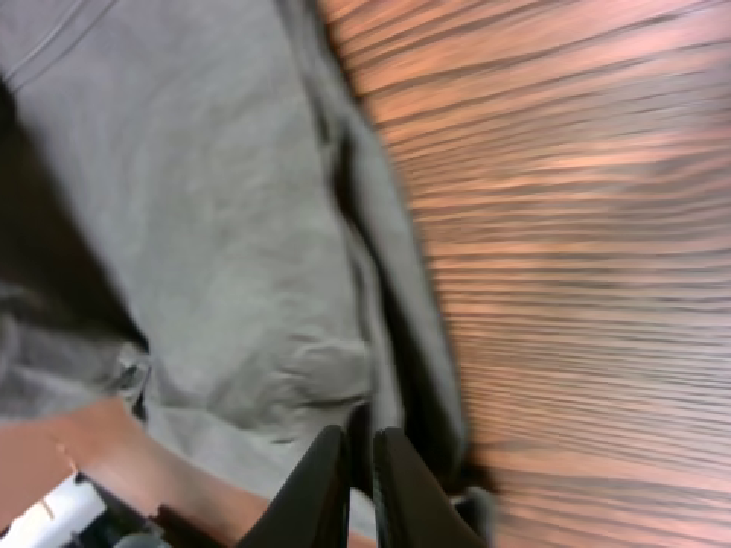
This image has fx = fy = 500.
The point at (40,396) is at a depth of 0.316m.
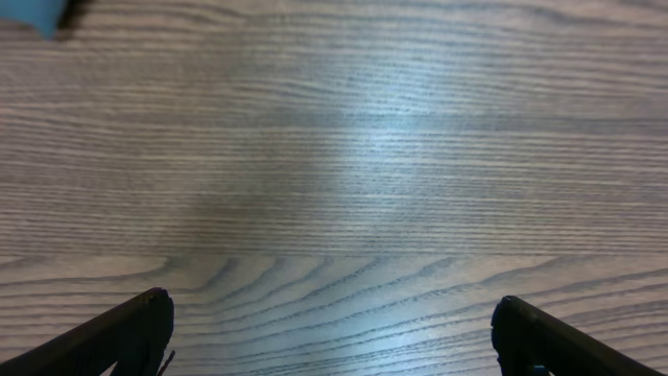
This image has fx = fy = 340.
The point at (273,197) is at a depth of 0.213m.
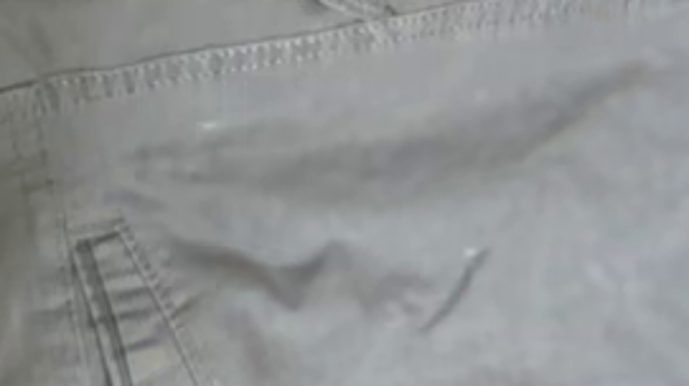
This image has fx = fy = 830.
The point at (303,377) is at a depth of 0.317m.
